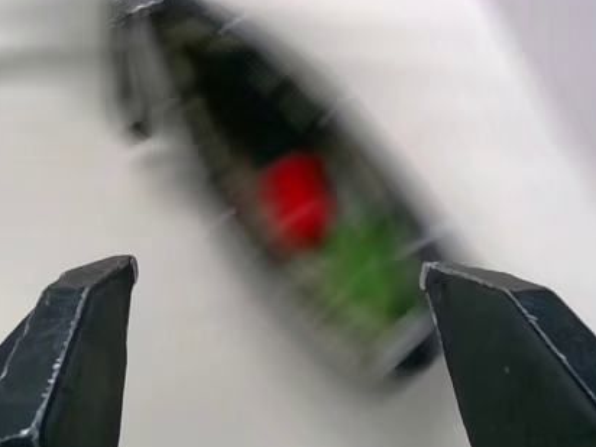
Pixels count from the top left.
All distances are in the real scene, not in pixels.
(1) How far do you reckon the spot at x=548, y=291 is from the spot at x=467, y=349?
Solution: 1.6 centimeters
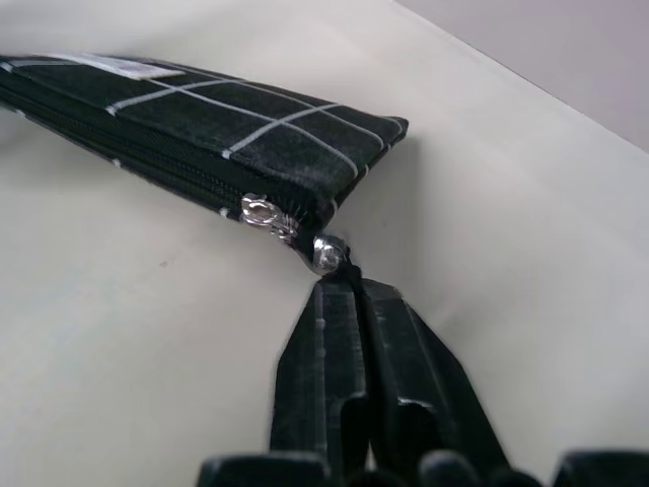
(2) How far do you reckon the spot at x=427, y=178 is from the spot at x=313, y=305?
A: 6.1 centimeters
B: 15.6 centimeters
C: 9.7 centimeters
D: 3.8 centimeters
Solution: B
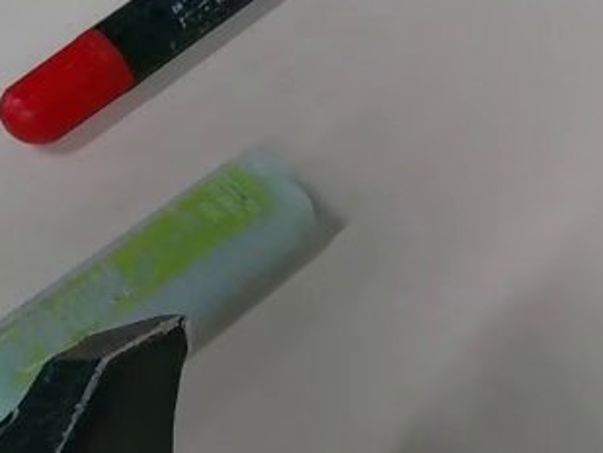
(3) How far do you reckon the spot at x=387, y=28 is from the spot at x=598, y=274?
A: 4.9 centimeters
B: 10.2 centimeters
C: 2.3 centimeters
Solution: B
